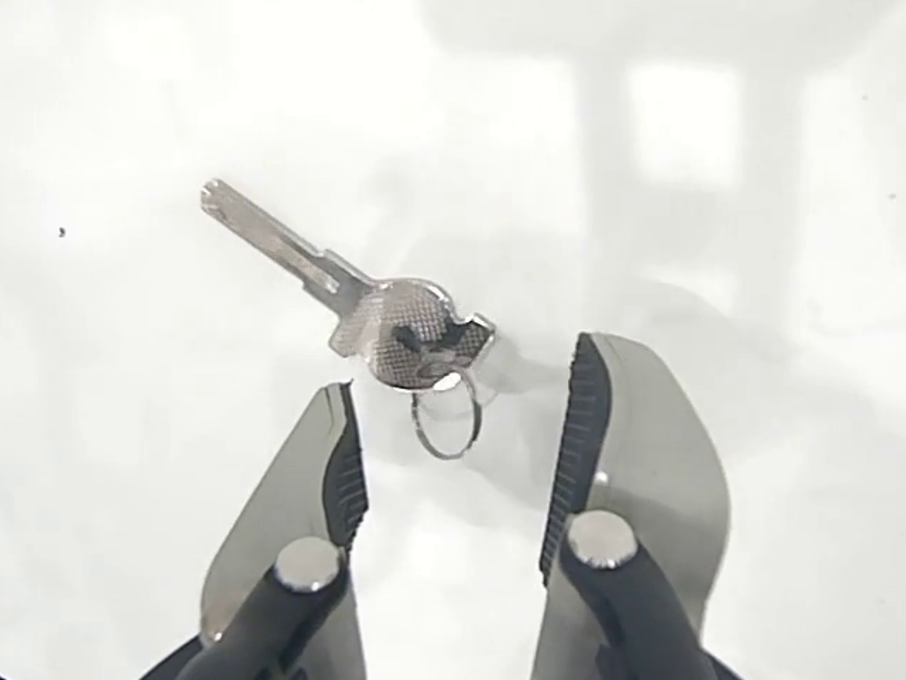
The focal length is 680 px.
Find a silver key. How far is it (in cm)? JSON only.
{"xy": [404, 327], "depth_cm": 13.9}
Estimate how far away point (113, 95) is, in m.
0.133
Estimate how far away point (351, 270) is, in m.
0.136
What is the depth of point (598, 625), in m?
0.079
